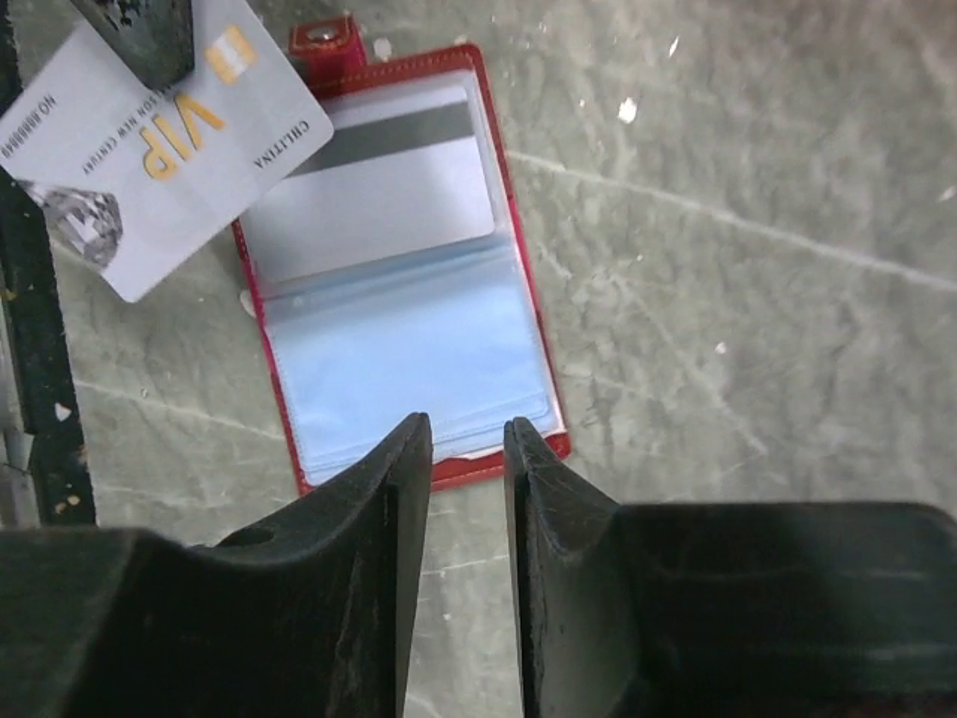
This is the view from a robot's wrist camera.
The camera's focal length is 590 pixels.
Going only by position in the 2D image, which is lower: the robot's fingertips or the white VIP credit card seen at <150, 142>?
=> The robot's fingertips
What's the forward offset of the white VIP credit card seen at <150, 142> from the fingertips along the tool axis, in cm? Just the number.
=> 5.0
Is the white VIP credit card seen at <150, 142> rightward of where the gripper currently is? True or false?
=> False
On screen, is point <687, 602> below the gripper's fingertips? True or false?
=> True
